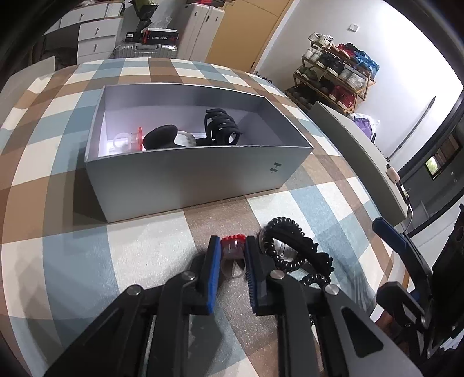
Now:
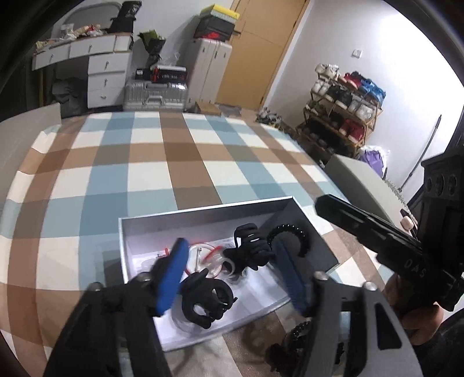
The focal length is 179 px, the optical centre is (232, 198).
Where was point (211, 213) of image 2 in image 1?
[185, 93]
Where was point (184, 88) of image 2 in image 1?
[174, 48]
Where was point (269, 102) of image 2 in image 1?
[260, 67]
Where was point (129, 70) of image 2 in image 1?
[120, 35]
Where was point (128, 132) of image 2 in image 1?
[118, 69]
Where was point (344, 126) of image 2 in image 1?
[334, 92]
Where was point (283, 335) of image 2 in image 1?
[257, 229]
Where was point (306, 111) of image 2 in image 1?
[297, 75]
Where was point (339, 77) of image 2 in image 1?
[332, 47]
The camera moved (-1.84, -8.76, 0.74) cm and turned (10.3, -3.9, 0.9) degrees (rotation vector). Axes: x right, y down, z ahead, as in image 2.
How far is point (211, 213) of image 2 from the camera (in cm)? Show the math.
Same point in image 1: (185, 93)
Lens distortion: too large to triangulate
Depth by eye ≈ 15.8 cm
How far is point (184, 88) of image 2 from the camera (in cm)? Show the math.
Same point in image 1: (174, 48)
Lens distortion: too large to triangulate
Depth by eye ≈ 108.0 cm
